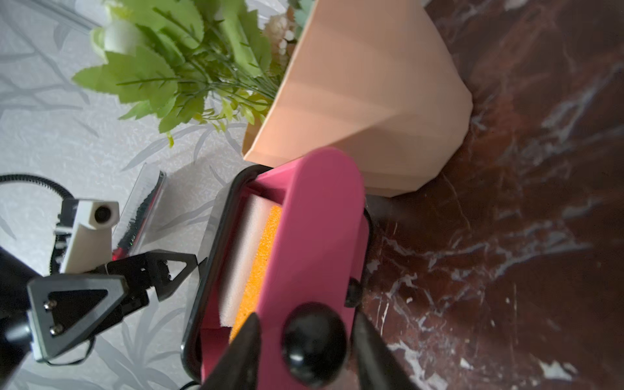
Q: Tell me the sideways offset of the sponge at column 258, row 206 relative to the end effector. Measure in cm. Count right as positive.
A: -4.5
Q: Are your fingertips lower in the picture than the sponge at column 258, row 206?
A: yes
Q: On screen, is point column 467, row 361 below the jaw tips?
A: yes
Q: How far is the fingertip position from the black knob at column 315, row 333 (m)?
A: 0.009
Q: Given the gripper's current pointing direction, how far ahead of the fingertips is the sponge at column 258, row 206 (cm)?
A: 11.7
